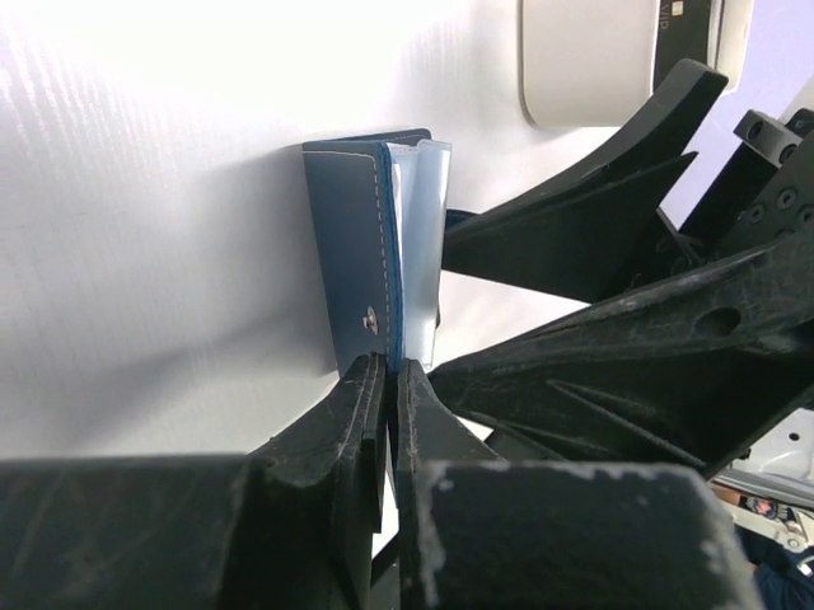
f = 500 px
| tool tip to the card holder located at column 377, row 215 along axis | 3.6 centimetres |
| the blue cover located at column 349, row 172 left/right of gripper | Left |
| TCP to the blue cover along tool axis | 5.5 centimetres |
